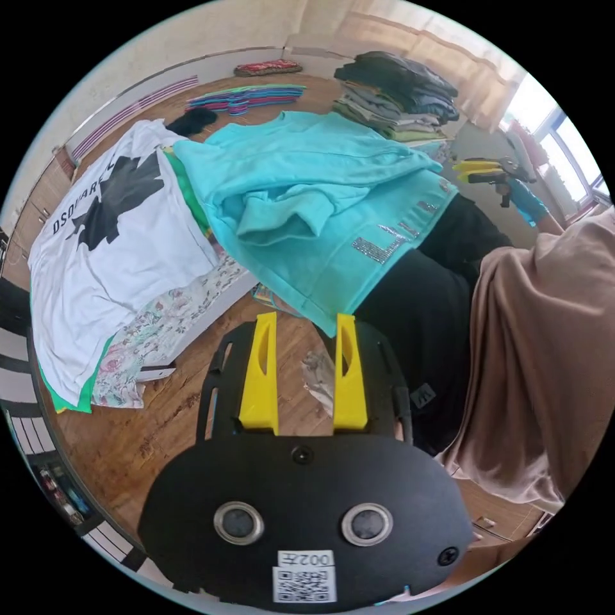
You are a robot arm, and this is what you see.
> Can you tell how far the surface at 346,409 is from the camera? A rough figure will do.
0.06 metres
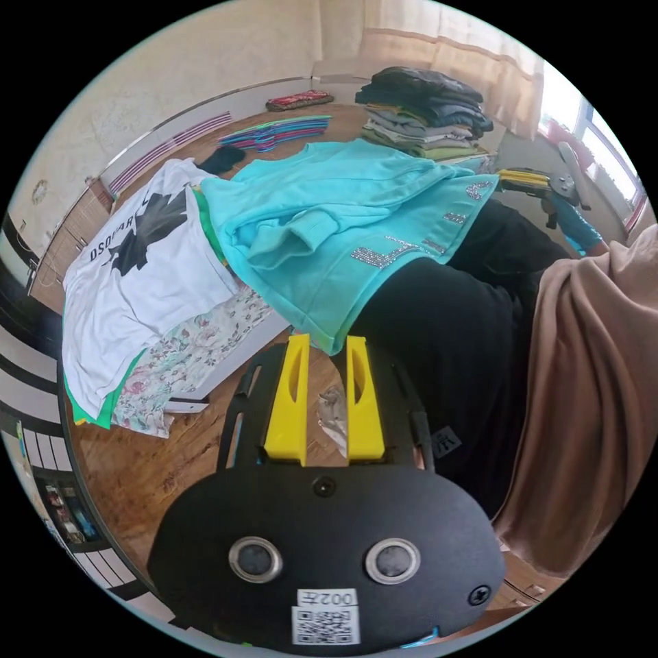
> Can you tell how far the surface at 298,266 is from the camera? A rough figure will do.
0.23 metres
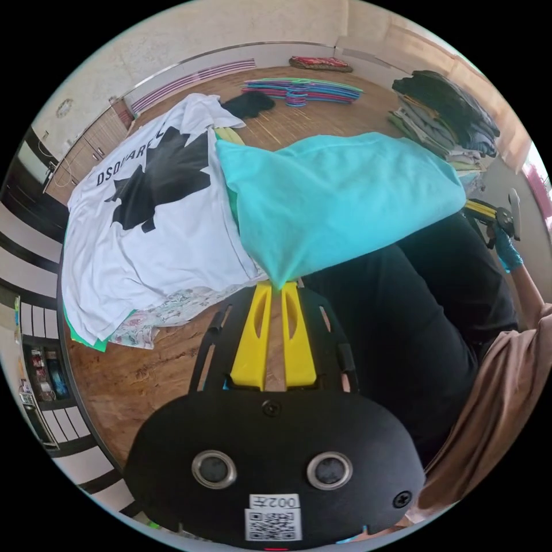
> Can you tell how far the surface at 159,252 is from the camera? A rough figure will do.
0.21 metres
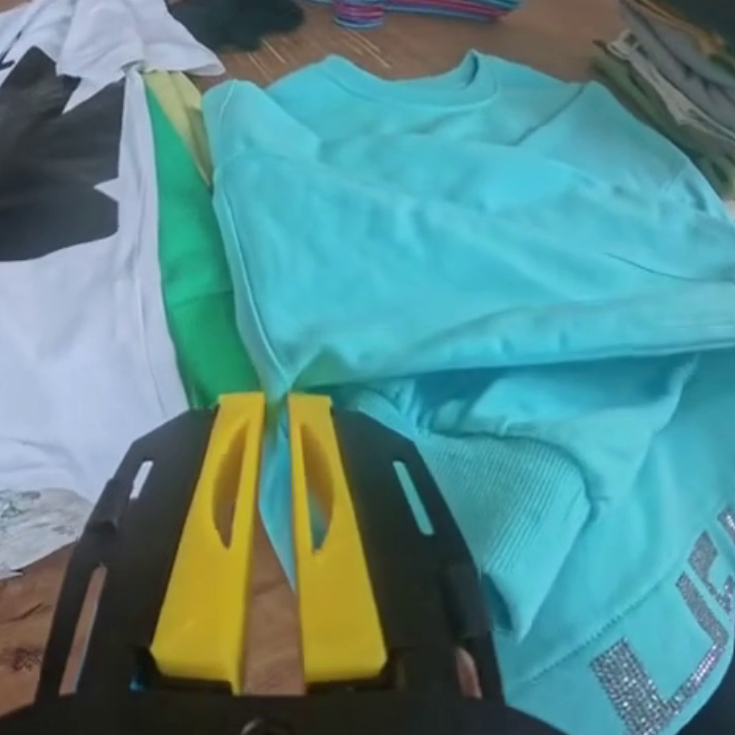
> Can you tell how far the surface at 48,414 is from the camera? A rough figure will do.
0.20 metres
